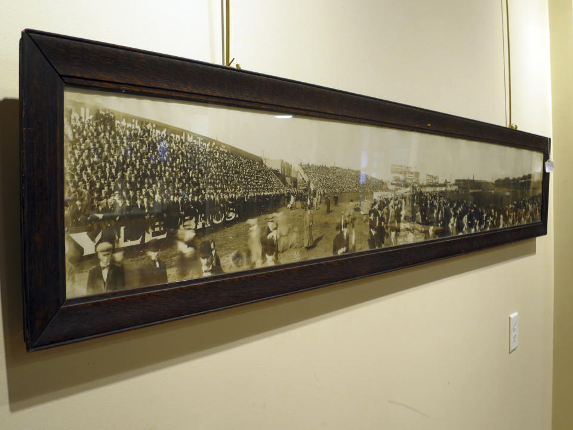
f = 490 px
Q: Tell me which of the surface at x=5, y=337 and the framed panoramic photograph seen at x=239, y=188 is more distant from the lens.
A: framed panoramic photograph seen at x=239, y=188
Q: I need to know: is the surface at x=391, y=0 nearer the camera than the surface at x=217, y=295 is? (yes/no)
A: no
Q: Tell me how far it is between the surface at x=217, y=295 and the framed panoramic photograph seen at x=239, y=188. Use cm.
A: 24.6
Q: Tell me how far into the scene the dark wooden picture frame sits, measured from the camera. Use cm.
A: 102.8
